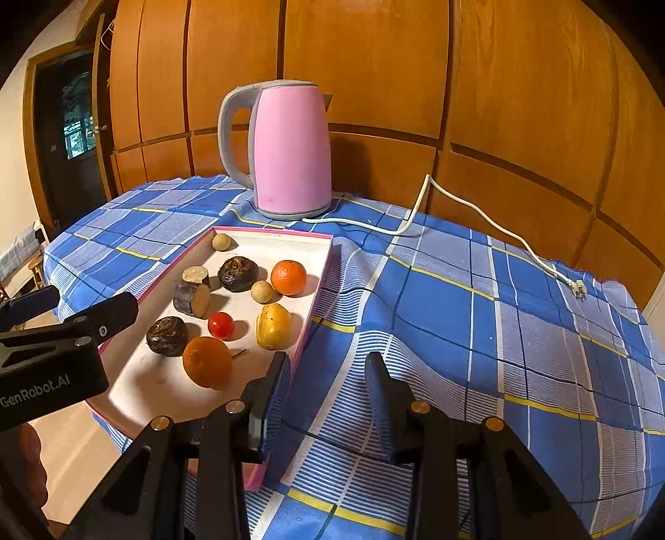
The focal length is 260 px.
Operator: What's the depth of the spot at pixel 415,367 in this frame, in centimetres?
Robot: About 19.1 cm.
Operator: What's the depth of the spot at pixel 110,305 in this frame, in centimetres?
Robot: About 13.1 cm.
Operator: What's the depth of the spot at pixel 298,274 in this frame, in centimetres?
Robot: About 26.8 cm.
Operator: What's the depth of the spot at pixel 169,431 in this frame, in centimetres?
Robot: About 6.1 cm.
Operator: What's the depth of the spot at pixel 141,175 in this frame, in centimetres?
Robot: About 87.0 cm.
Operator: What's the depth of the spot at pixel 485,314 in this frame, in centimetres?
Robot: About 28.2 cm.
